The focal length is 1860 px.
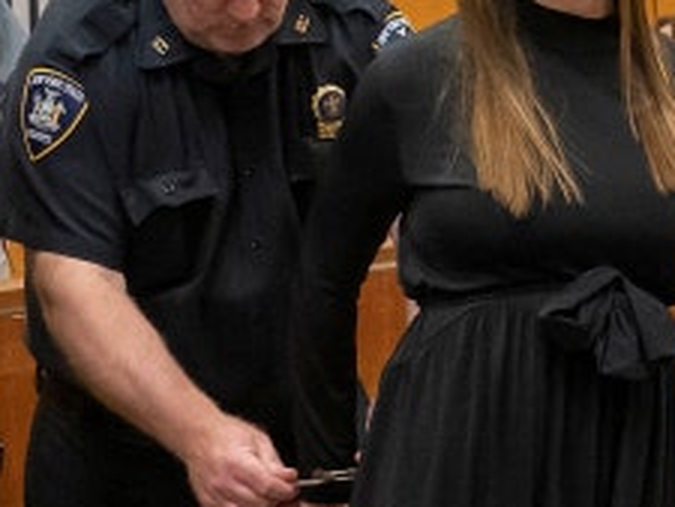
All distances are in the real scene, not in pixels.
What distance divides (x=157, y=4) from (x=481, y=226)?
762mm

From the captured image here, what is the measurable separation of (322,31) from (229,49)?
15cm

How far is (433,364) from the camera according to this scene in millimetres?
1770

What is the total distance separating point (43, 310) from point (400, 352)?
668 millimetres

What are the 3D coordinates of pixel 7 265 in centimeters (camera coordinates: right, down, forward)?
(-70, 3, 403)

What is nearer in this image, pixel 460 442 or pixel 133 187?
pixel 460 442

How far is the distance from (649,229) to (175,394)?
61cm

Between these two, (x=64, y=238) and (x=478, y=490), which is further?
(x=64, y=238)

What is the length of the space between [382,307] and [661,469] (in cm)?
223

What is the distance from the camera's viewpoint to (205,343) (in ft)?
7.68

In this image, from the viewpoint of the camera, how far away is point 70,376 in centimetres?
239

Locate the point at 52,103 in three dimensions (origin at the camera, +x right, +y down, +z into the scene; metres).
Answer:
(-0.34, -0.18, 2.29)

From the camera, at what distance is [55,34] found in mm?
2325

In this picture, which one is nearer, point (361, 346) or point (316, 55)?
point (316, 55)

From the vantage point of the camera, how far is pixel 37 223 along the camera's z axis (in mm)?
2275

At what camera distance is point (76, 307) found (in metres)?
2.23

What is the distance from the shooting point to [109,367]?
7.10 feet

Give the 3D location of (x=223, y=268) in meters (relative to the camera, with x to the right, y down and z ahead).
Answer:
(-0.14, 0.02, 2.34)

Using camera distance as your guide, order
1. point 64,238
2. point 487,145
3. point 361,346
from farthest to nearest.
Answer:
point 361,346
point 64,238
point 487,145

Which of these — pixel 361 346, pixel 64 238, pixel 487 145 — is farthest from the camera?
pixel 361 346

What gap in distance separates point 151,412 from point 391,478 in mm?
420

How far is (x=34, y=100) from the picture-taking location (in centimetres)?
229

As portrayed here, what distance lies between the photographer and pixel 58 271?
225cm
